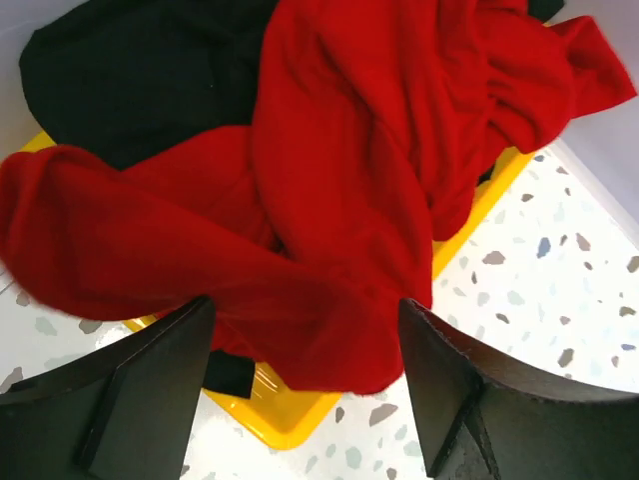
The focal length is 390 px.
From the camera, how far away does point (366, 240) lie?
20.0cm

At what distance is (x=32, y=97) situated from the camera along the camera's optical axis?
194 millimetres

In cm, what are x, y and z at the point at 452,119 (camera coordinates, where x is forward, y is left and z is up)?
(20.3, -6.7, 6.5)

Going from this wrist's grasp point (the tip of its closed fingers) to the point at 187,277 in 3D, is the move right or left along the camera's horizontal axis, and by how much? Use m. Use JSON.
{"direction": "left", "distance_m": 0.037}

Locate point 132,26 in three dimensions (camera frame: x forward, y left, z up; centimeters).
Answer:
(20.5, 10.3, 11.5)

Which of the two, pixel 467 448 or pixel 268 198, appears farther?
pixel 268 198

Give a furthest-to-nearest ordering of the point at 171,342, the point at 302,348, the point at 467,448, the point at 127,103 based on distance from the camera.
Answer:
the point at 127,103 > the point at 302,348 > the point at 171,342 > the point at 467,448

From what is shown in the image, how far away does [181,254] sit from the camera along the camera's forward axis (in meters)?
0.123

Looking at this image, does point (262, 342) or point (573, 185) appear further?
point (573, 185)

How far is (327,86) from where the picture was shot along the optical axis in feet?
0.654

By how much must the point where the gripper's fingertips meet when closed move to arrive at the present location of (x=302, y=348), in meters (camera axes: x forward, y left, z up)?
(0.025, 0.003, -0.022)

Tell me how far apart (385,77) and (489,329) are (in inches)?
9.66

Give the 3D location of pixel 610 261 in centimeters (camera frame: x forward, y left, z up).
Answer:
(37.3, -27.6, -1.8)

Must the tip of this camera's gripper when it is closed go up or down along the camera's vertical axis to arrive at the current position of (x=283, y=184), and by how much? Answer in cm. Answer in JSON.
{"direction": "up", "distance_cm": 5.3}

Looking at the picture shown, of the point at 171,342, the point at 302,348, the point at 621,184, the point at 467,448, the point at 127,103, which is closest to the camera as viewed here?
the point at 467,448

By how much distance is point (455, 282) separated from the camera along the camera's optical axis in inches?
13.42

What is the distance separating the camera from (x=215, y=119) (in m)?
0.201

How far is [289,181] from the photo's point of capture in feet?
0.625

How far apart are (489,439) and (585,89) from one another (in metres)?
0.313

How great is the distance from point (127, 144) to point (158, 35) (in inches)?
2.51

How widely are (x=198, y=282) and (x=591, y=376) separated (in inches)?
15.23

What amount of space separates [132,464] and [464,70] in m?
0.222

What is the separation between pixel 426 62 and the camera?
0.647 feet

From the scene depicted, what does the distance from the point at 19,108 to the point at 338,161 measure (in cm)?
18.7

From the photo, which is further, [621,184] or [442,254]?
[621,184]

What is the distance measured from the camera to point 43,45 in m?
0.195

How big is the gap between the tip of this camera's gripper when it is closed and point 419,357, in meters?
0.049
